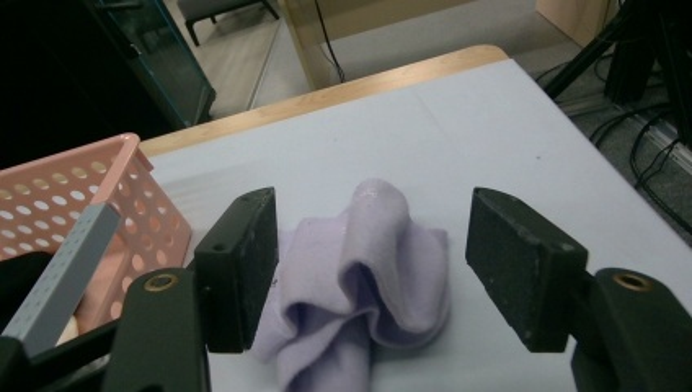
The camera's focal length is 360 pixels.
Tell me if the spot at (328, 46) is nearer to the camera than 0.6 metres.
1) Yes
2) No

2

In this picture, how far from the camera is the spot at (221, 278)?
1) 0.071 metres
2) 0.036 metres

1

